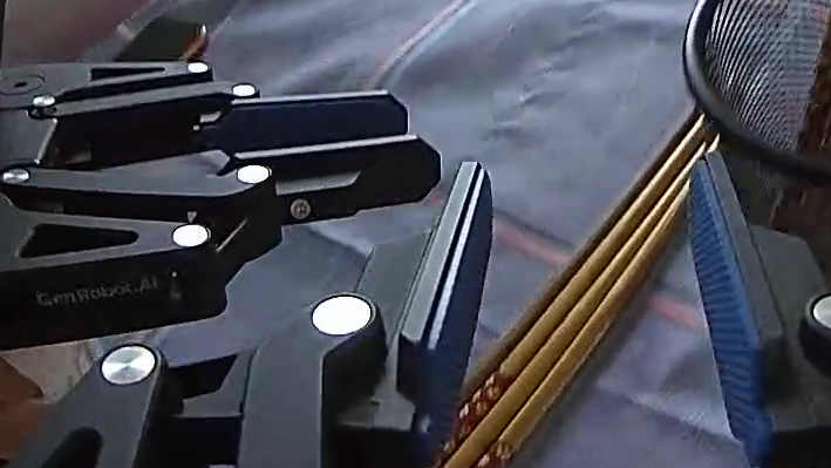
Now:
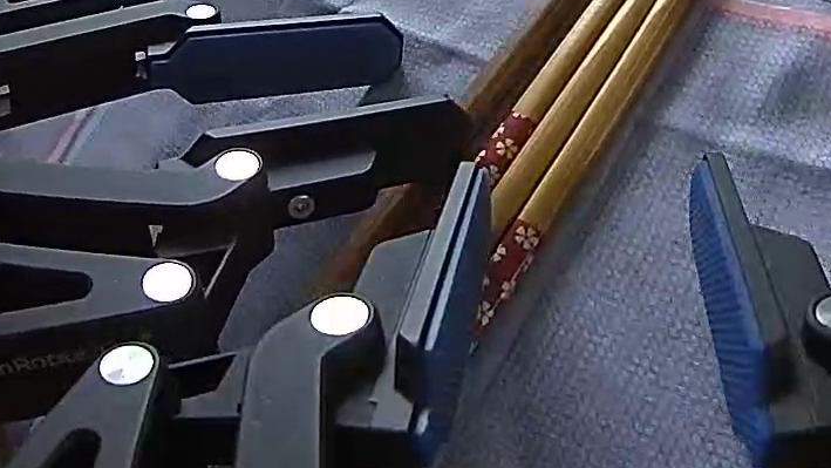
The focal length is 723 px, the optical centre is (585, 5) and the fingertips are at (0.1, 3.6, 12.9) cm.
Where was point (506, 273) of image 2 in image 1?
out of view
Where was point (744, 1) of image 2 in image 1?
[665, 301]
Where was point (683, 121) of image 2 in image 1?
[614, 386]
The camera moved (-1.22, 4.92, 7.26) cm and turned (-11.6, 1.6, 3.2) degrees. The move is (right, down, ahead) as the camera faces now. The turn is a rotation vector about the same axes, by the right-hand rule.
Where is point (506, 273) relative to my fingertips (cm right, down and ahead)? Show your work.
Same point in image 1: out of view, so can't triangulate
Estimated depth ≈ 12.9 cm
Right of the camera ≈ -1.5 cm
Down from the camera ≈ 5.1 cm
From the fingertips = (right, down, depth) - fingertips = (-1.5, 5.1, 12.9) - (0.1, 3.6, 12.9) = (-1.6, 1.5, 0.0) cm
If I closed now, would that point be between the fingertips? maybe
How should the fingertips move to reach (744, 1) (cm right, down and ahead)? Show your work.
Same point in image 1: (665, 301)
Lens distortion: too large to triangulate
Estimated depth ≈ 16.0 cm
Right of the camera = (x - centre x) * depth / focal length = (744 - 585) * 16.0 / 723 = 3.5 cm
Down from the camera = (y - centre y) * depth / focal length = (1 - 5) * 16.0 / 723 = -0.1 cm
From the fingertips = (right, down, depth) - fingertips = (3.5, -0.1, 16.0) - (0.1, 3.6, 12.9) = (3.4, -3.7, 3.1) cm
If I closed now, would that point be between the fingertips? no
